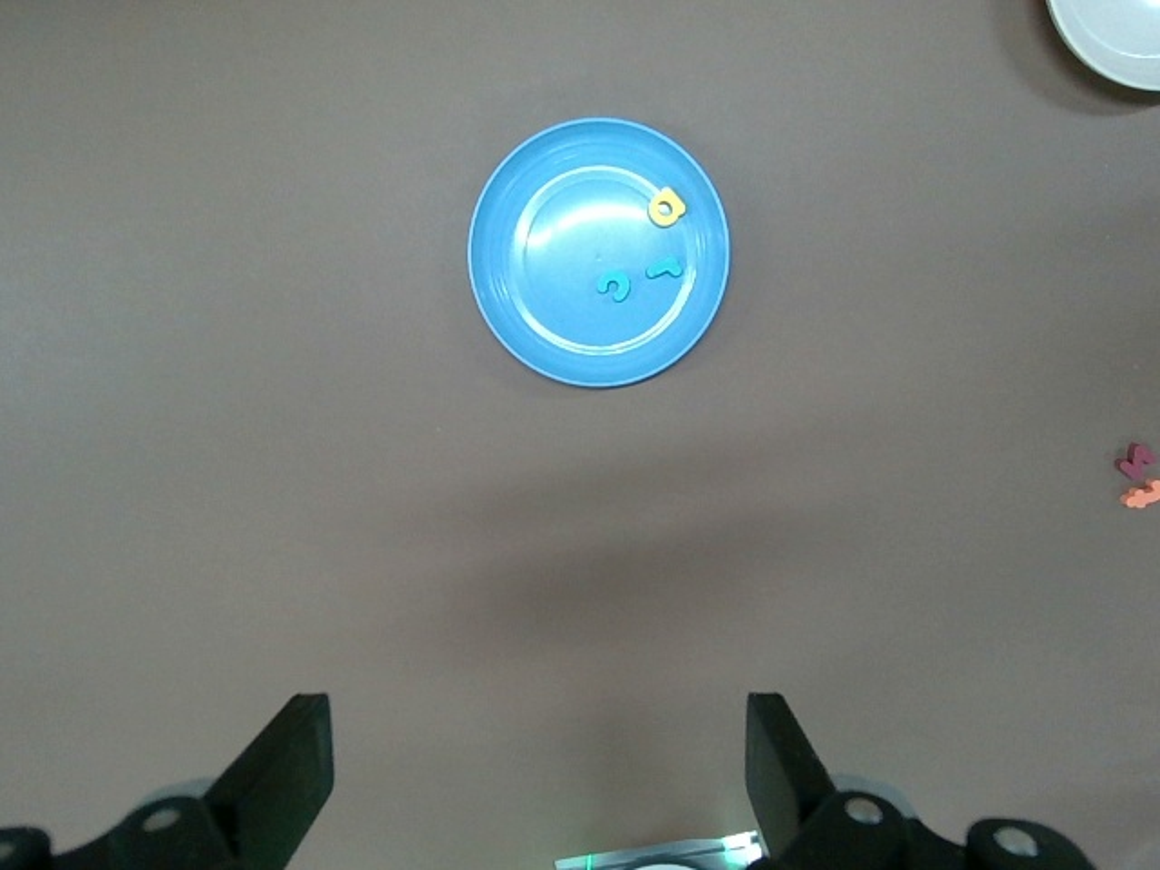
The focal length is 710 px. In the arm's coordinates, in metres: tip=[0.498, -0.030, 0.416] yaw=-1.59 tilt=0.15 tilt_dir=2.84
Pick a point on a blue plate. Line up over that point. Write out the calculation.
Blue plate: pixel (562, 272)
Spot straight below the gripper: (594, 400)
Offset right in the picture ~ -0.024 m
Offset up in the picture ~ 0.103 m
Picture right, in the arm's axes = (cos(yaw), sin(yaw)) = (cos(-1.59), sin(-1.59)) = (-0.019, -1.000)
Picture up, in the arm's axes = (-sin(yaw), cos(yaw)) = (1.000, -0.019)
Move = offset right * picture right + offset up * picture up = -0.024 * (-0.019, -1.000) + 0.103 * (1.000, -0.019) = (0.103, 0.022) m
Target = tip + move = (0.498, -0.030) + (0.103, 0.022) = (0.601, -0.008) m
Distance to move = sqrt(0.103**2 + 0.022**2) = 0.105 m
Already lined up (within 0.02 m)? 0.105 >= 0.02, so no
